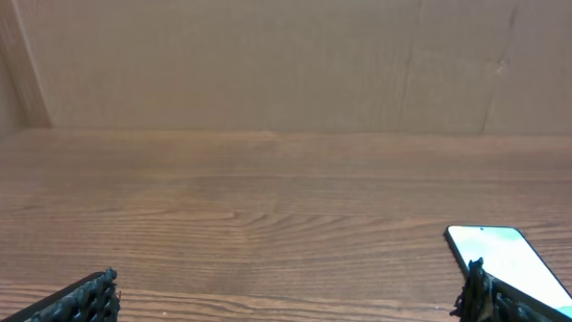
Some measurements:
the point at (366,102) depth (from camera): 0.600 metres
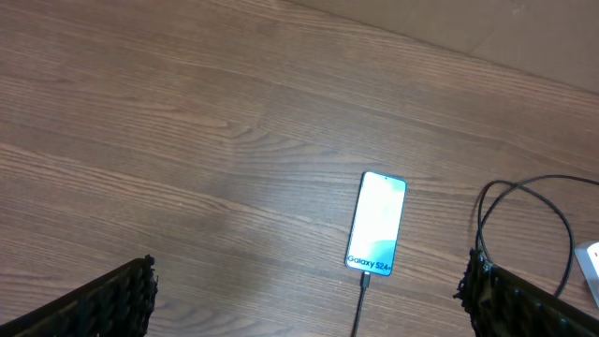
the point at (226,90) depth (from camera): 0.508 metres
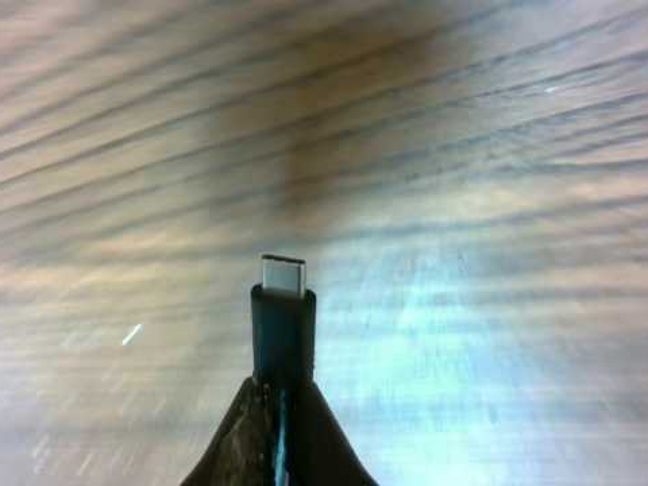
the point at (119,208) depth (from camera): 0.121 metres
